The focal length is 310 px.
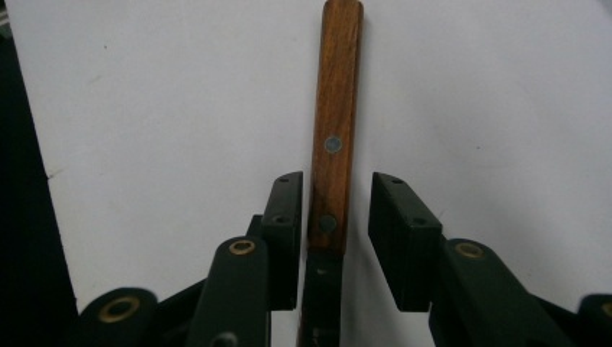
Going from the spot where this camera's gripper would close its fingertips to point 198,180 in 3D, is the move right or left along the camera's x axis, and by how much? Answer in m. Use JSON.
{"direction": "left", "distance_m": 0.050}

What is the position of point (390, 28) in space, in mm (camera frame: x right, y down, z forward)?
(35, -60, 128)

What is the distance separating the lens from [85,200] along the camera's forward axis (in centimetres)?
12.4

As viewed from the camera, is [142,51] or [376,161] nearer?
[376,161]

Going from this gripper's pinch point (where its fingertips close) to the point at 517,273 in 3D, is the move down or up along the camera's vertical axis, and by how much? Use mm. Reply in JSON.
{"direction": "down", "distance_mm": 25}

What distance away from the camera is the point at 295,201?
8.1cm

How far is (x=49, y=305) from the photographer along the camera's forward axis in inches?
4.63

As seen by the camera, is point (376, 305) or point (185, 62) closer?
point (376, 305)

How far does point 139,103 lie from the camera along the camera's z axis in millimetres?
131

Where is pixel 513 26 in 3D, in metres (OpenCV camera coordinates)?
(0.082, -0.058, 0.123)

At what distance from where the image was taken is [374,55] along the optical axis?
4.95 inches

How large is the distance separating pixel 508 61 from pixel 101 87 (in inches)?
6.58

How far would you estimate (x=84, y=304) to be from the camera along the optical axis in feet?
0.38

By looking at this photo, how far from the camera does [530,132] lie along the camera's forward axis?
11.3 centimetres

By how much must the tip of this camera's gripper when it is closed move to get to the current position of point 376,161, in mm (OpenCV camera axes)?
(17, -13, 4)

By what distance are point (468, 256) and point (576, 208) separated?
7.2 centimetres

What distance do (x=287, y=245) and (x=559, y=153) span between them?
0.343 feet

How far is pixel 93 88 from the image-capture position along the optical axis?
135 millimetres

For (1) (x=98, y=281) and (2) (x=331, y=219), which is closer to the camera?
(2) (x=331, y=219)

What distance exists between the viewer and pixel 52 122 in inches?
5.23

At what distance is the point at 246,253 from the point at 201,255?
0.187ft

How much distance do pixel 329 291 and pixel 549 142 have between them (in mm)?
96

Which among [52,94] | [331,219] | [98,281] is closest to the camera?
[331,219]

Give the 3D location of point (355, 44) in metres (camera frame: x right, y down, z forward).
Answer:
(0.019, -0.049, 0.117)

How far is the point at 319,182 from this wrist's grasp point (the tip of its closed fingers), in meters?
0.02

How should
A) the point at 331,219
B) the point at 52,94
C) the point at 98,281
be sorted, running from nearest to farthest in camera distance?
the point at 331,219
the point at 98,281
the point at 52,94

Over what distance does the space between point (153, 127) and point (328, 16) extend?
0.08 metres
